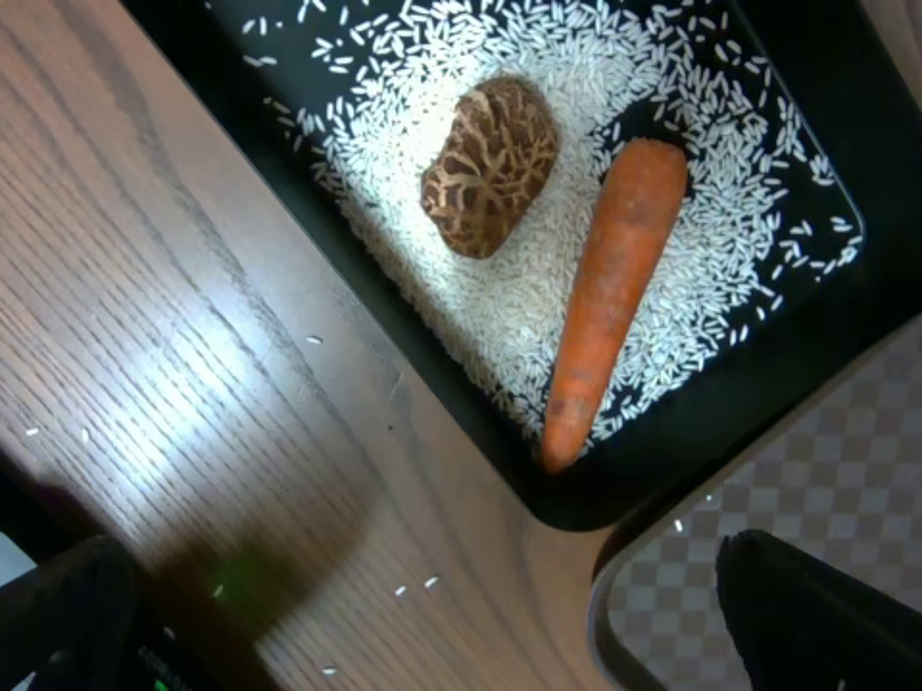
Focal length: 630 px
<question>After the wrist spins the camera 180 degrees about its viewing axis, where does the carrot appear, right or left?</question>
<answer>Left</answer>
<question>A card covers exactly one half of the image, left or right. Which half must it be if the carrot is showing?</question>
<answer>Left</answer>
